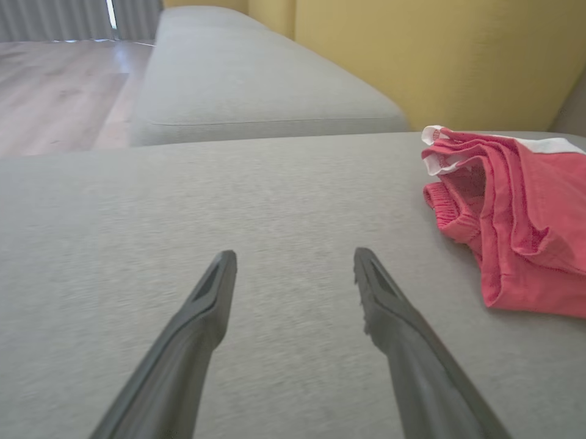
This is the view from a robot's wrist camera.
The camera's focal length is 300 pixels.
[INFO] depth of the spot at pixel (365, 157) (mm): 330
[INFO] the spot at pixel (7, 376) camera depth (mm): 131
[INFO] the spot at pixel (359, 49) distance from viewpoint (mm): 874
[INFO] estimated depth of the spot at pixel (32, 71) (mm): 1909
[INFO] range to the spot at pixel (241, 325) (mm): 160
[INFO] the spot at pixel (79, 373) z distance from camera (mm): 135
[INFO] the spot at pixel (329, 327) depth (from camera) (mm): 162
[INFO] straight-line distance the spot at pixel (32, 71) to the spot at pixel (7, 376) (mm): 2593
